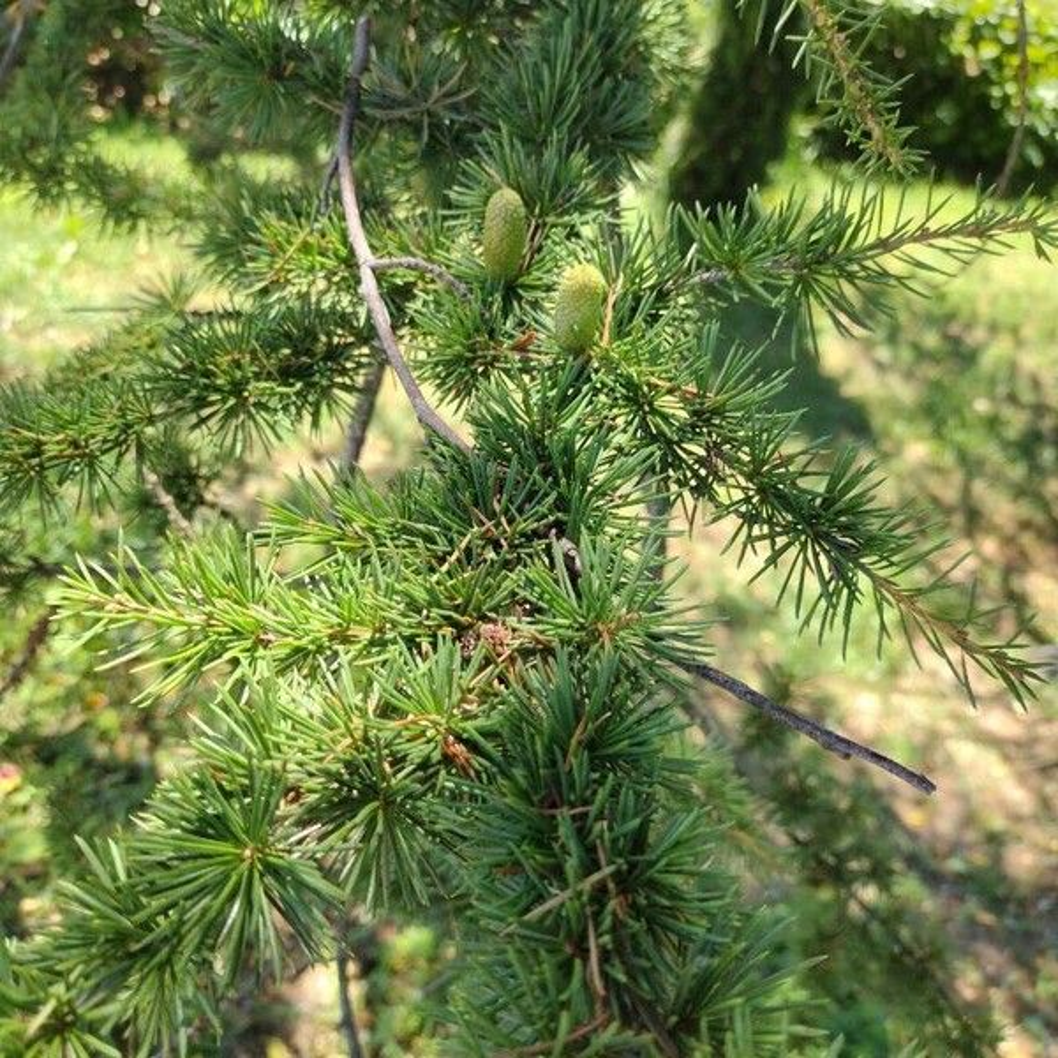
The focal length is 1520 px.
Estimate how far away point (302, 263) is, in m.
0.638
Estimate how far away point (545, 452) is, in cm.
52.3
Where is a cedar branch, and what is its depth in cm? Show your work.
Pixel: (365, 245)
Opposite edges: (358, 20), (461, 450)
Apparent size = sqrt((461 - 358)**2 + (450 - 20)**2) = 442 px
Physical size ~ 16.7 cm
Distance = focal length * physical size / apparent size = 1520 * 16.7 / 442 = 57.4 cm
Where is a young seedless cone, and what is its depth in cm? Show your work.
Pixel: (505, 235)
Opposite edges: (501, 277), (506, 187)
Apparent size = sqrt((506 - 501)**2 + (277 - 187)**2) = 90 px
Physical size ~ 3.4 cm
Distance = focal length * physical size / apparent size = 1520 * 3.4 / 90 = 57.4 cm
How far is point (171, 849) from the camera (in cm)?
42.9
